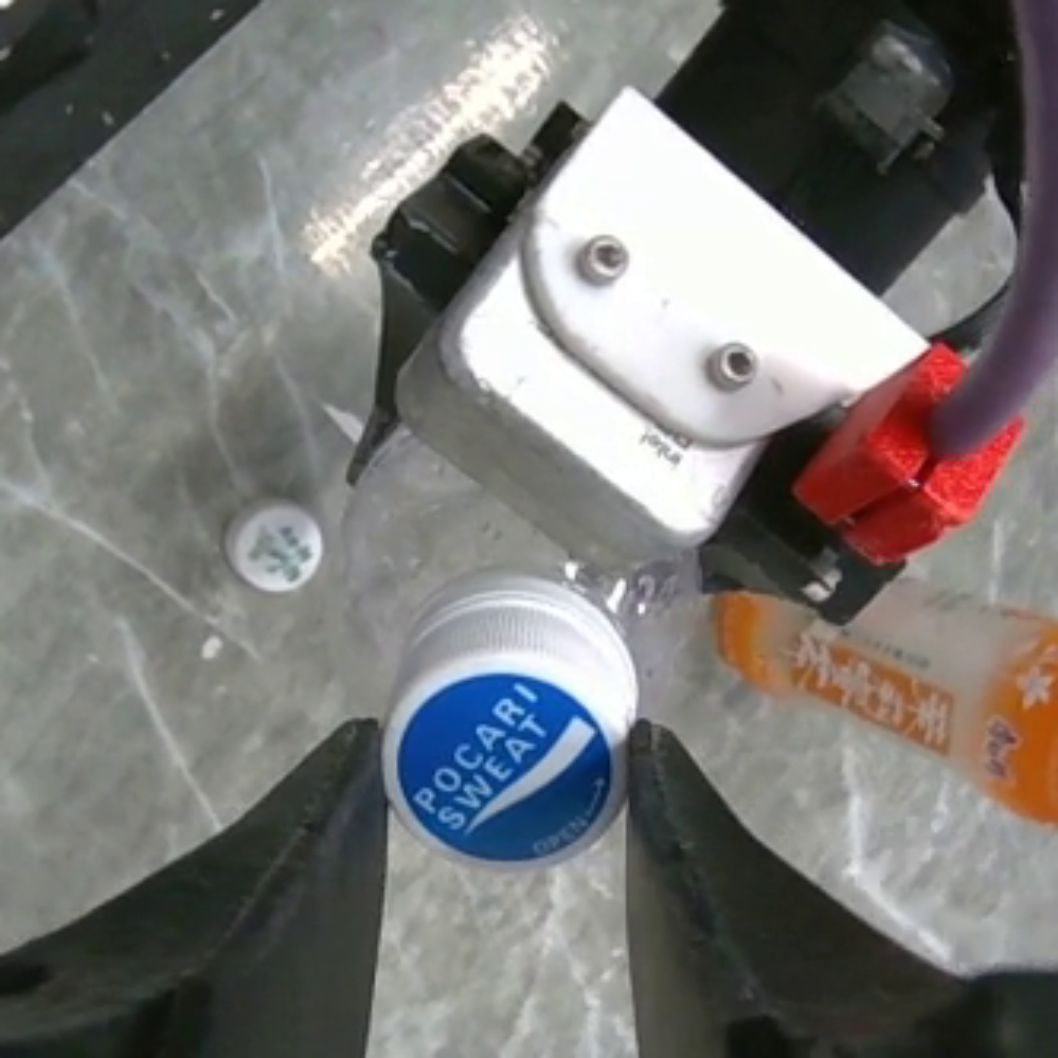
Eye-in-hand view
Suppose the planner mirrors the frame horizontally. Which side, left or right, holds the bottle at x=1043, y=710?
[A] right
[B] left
[B] left
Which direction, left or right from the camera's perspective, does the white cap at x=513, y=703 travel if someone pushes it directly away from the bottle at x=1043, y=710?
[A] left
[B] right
[A] left
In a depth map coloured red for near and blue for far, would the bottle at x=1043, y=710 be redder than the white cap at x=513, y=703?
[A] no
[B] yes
[A] no
